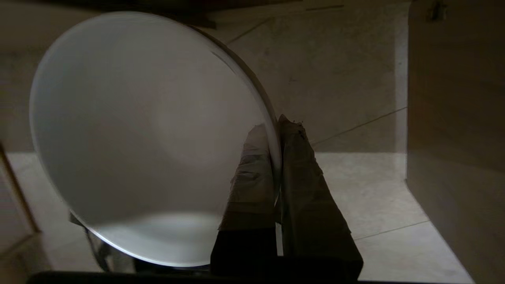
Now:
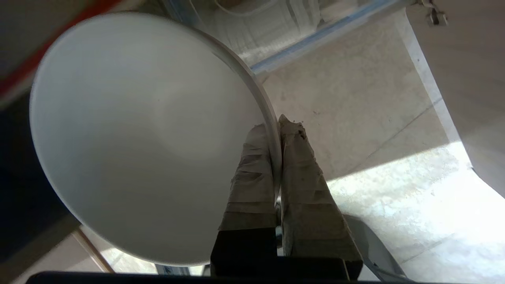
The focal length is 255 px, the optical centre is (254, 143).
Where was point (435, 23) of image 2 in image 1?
[434, 17]
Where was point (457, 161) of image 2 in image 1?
[395, 171]
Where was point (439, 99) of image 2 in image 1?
[403, 108]
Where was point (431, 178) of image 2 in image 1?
[369, 179]
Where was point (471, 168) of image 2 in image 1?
[404, 180]
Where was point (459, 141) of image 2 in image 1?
[404, 153]
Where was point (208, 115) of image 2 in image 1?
out of view
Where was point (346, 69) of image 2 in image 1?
[335, 47]
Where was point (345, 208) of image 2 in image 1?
hidden
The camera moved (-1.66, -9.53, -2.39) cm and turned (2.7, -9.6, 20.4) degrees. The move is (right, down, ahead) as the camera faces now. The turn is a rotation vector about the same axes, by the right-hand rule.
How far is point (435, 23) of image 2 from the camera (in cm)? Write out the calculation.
In image 1: (434, 17)
Lens distortion: small
Without the rotation = (434, 17) rotated by (-2.7, 9.6, -20.4) degrees = (437, -51)
Parallax in y = -51 - 23 = -74 px
Pixels from centre = -51 - 143 = -194 px
Depth = (focal length · move down - pixels from centre · move ahead) / parallax = (255 · (-9.53) - (-194) · (-2.39)) / (-74) = (-2430.15 - 463.66) / (-74) = -2893.81 / (-74) = 39.1 cm
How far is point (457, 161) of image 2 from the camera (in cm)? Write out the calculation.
In image 1: (395, 171)
Lens distortion: small
Without the rotation = (395, 171) rotated by (-2.7, 9.6, -20.4) degrees = (460, 122)
Parallax in y = 122 - 161 = -39 px
Pixels from centre = 122 - 143 = -21 px
Depth = (focal length · move down - pixels from centre · move ahead) / parallax = (255 · (-9.53) - (-21) · (-2.39)) / (-39) = (-2430.15 - 50.19) / (-39) = -2480.34 / (-39) = 63.6 cm
